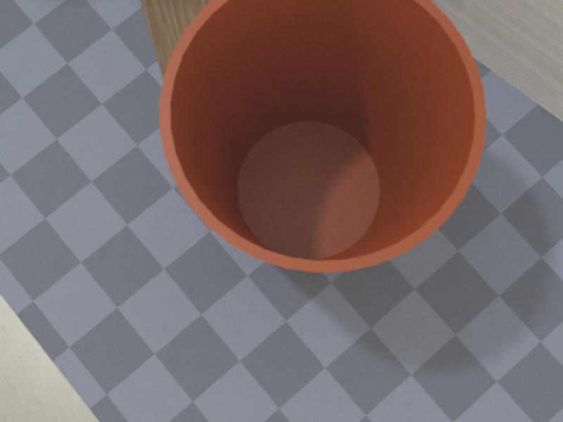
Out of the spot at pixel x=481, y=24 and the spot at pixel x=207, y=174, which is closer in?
spot at pixel x=207, y=174

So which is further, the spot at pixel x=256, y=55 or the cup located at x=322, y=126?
cup located at x=322, y=126

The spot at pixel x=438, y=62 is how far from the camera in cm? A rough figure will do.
22

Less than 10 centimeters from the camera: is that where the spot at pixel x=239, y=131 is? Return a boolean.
false

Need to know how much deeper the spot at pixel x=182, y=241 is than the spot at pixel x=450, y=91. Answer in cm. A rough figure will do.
8

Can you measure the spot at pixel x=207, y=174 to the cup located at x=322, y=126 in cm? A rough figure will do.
8

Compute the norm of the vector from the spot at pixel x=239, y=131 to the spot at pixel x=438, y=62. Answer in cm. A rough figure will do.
8

